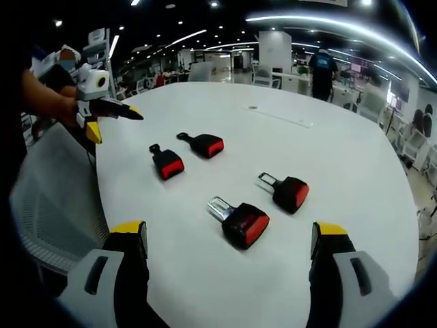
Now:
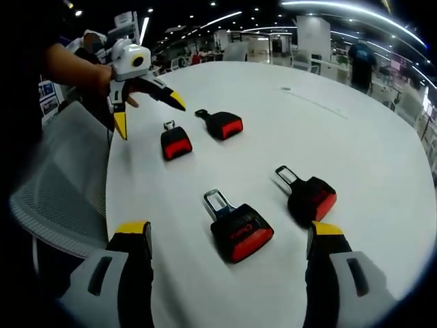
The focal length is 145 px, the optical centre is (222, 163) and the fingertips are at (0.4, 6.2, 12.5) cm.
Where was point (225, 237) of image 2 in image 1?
[234, 230]
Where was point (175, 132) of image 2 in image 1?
[166, 155]
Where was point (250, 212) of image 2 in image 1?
[249, 207]
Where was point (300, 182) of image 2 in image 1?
[278, 182]
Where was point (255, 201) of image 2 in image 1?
[248, 201]
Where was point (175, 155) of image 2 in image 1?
[171, 175]
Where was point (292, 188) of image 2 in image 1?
[274, 187]
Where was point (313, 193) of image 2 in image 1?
[291, 187]
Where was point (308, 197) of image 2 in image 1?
[288, 191]
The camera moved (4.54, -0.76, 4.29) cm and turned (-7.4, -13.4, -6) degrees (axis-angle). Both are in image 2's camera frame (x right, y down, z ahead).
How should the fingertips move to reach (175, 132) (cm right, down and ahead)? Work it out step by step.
Same point in image 1: (166, 155)
Lens distortion: small
With the camera's turn undone = (166, 155) rotated by (7.4, 13.4, 6) degrees = (204, 133)
Parallax in x = 204 − 175 = 29 px
Pixels from centre = 204 − 222 = -18 px
Depth = (focal length × move right − pixels from centre × move ahead) / parallax = (145 × 4.54 − (-18) × 4.29) / 29 = (658.3 − (-77.22)) / 29 = 735.52 / 29 = 25.4 cm
Right of the camera ≈ -8.7 cm
Down from the camera ≈ -5.5 cm
Offset = (right, down, depth) − fingertips = (-8.7, -5.5, 25.4) − (0.4, 6.2, 12.5) = (-9.1, -11.7, 12.9) cm
Would the fingertips close on that exact spot? no
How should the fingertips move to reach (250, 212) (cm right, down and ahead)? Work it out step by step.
Same point in image 1: (249, 207)
Lens distortion: small
With the camera's turn undone = (249, 207) rotated by (7.4, 13.4, 6) degrees = (281, 194)
Parallax in x = 281 − 250 = 31 px
Pixels from centre = 281 − 222 = 59 px
Depth = (focal length × move right − pixels from centre × move ahead) / parallax = (145 × 4.54 − 59 × 4.29) / 31 = (658.3 − 253.11) / 31 = 405.19 / 31 = 13.1 cm
Right of the camera ≈ 2.6 cm
Down from the camera ≈ 4.7 cm
Offset = (right, down, depth) − fingertips = (2.6, 4.7, 13.1) − (0.4, 6.2, 12.5) = (2.2, -1.5, 0.6) cm
Would the fingertips close on that exact spot? maybe
